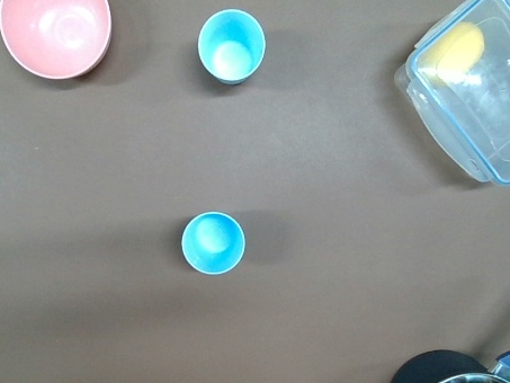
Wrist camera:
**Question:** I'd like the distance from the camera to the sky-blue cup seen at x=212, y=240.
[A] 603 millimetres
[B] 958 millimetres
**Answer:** [A]

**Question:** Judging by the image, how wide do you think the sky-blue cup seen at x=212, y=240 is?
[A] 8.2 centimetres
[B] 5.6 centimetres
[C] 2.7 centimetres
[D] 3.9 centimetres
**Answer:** [A]

